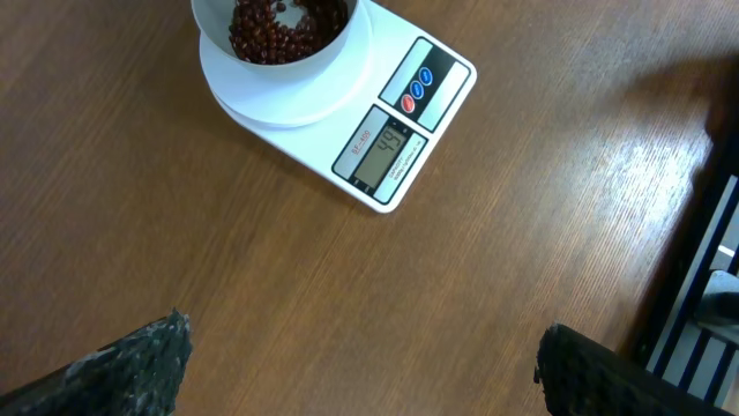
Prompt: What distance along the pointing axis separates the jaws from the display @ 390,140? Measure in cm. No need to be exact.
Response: roughly 24 centimetres

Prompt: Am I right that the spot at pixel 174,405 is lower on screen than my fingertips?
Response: yes

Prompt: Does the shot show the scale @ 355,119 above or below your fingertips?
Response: above

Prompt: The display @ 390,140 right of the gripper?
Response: yes

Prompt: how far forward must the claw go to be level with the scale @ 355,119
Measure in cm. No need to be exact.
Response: roughly 24 centimetres

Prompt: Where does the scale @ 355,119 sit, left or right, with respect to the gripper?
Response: left

